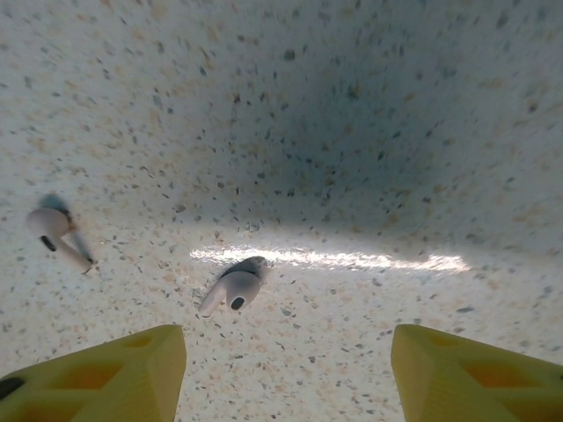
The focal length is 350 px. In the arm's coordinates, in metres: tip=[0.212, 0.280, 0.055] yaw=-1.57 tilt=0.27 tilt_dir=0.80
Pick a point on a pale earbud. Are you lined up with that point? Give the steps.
Pale earbud: at (47, 223)
Going straight down, the gripper lands at: (309, 273)
Offset right in the image ~ -0.107 m
Offset up in the image ~ 0.019 m
Image right, in the arm's axes = (cos(yaw), sin(yaw)) = (cos(-1.57), sin(-1.57)) = (0.001, -1.000)
Image up, in the arm's axes = (-sin(yaw), cos(yaw)) = (1.000, 0.001)
Move = offset right * image right + offset up * image up = -0.107 * (0.001, -1.000) + 0.019 * (1.000, 0.001) = (0.019, 0.107) m
Target = tip + move = (0.212, 0.280) + (0.019, 0.107) = (0.231, 0.387) m
Distance to move = sqrt(0.019**2 + 0.107**2) = 0.109 m
Lined up (within 0.02 m)? 0.109 >= 0.02, so no
